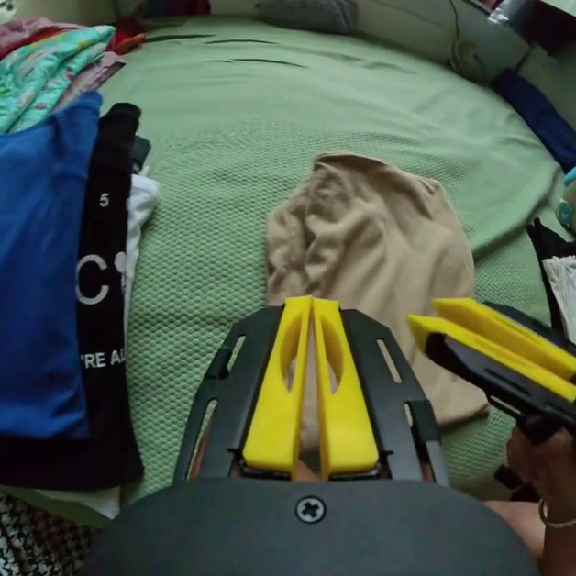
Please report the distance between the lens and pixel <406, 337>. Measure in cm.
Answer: Around 25.5cm
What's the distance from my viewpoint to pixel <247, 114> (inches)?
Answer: Around 15.2in
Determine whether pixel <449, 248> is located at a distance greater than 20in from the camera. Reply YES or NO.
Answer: NO
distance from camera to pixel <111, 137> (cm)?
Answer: Around 18.1cm
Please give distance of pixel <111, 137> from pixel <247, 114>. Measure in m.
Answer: Around 0.272m
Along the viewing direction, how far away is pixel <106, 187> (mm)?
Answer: Around 182mm
